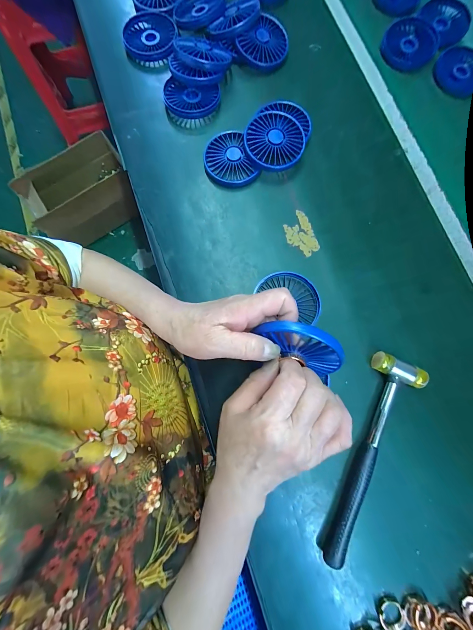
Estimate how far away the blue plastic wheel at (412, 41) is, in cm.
42.4
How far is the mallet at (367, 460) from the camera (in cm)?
28.0
